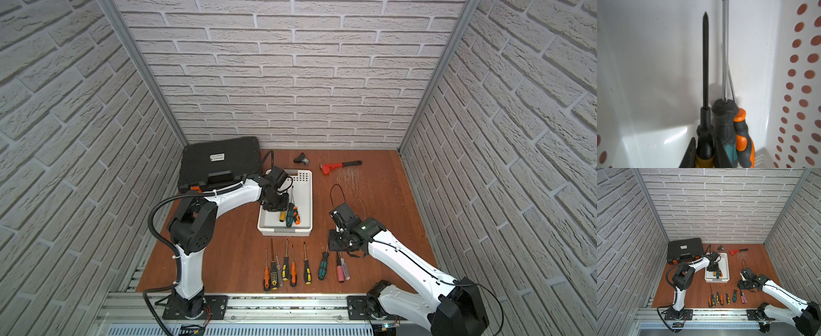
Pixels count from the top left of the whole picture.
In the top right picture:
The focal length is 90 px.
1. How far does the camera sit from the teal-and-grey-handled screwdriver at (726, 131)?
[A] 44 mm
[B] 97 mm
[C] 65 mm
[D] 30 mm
B
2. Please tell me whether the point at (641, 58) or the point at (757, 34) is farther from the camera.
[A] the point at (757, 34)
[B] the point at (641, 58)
A
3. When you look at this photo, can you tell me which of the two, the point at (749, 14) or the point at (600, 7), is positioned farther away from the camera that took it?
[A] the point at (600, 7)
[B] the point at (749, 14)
B
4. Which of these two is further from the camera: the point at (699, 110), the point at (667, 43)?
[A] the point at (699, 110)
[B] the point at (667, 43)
A
